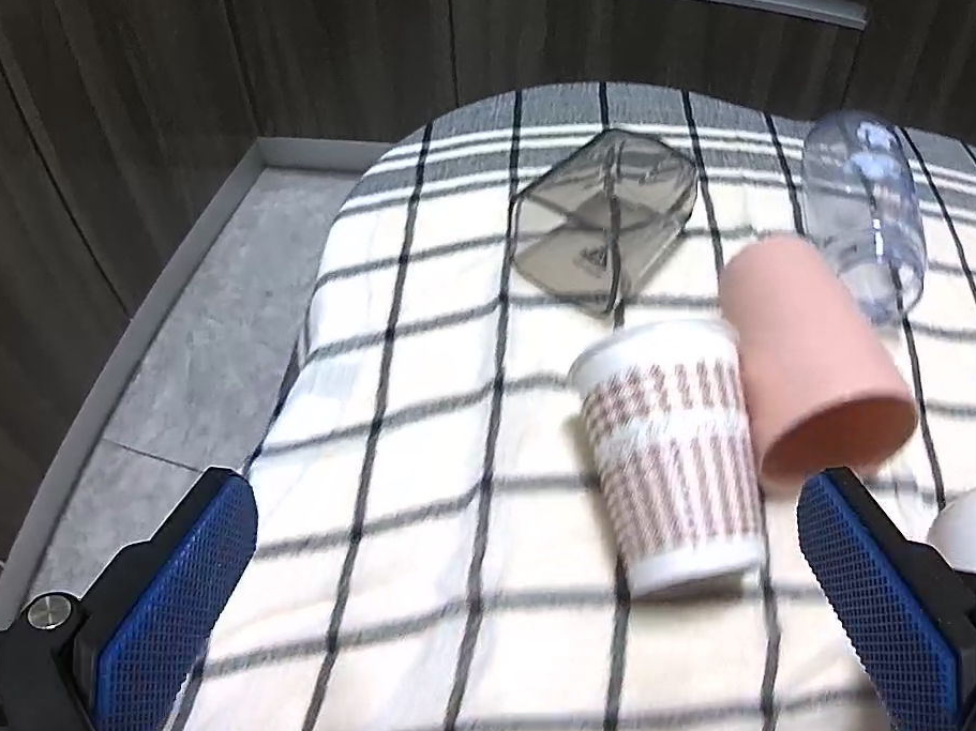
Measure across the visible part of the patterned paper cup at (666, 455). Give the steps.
Actual span ≈ 5.7 cm
Edge pixels: (597, 471), (749, 436)
Span in the image = sqrt((749 - 597)^2 + (471 - 436)^2) = 156 px
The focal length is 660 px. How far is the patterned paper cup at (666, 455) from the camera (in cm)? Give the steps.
Depth = focal length * actual span / span in the image = 660 * 5.7 / 156 = 24.1 cm
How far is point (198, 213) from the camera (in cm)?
97.6
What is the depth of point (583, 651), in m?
0.22
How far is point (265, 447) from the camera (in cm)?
28.1
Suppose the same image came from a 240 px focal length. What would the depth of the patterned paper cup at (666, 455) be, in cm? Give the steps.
Depth = focal length * actual span / span in the image = 240 * 5.7 / 156 = 8.8 cm
